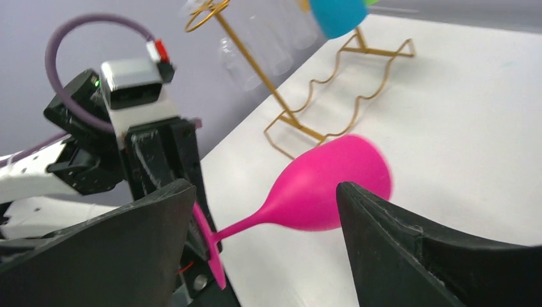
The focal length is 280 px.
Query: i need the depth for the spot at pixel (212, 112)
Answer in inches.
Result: about 31.0 inches
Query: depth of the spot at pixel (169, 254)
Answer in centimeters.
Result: about 11.5 centimeters
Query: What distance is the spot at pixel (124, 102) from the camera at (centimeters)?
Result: about 23.2 centimeters
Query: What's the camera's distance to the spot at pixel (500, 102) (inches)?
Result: about 17.3 inches
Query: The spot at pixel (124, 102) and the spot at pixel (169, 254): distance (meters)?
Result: about 0.165 meters
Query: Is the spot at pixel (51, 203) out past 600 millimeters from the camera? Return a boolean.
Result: false
